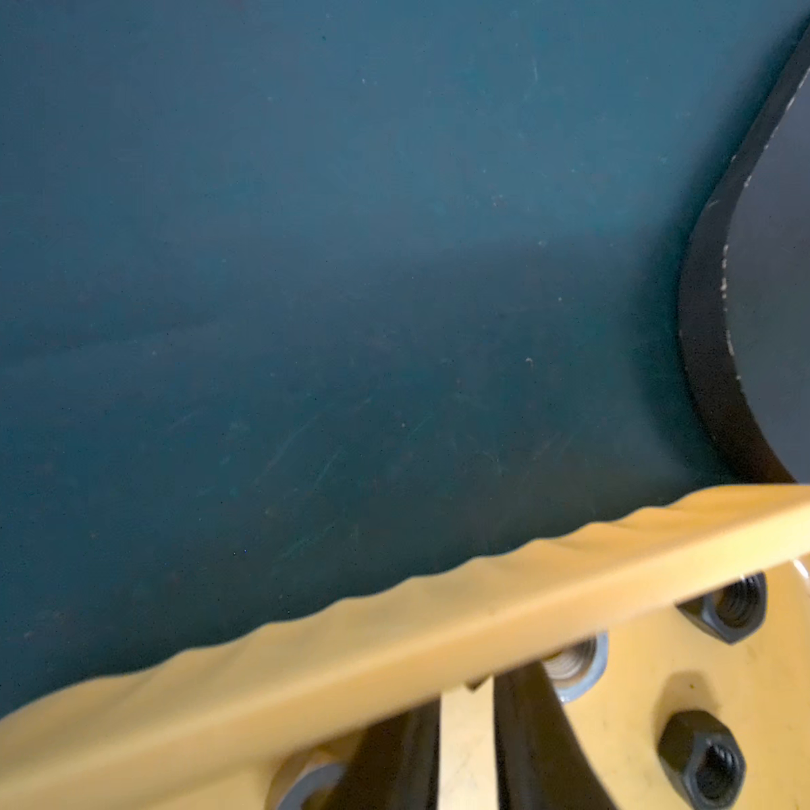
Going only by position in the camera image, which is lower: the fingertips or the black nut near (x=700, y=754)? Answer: In the camera image, the black nut near (x=700, y=754) appears lower than the fingertips.
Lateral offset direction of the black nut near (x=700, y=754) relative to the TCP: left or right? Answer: From what I can see, right.
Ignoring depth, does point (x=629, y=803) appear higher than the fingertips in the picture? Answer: No.
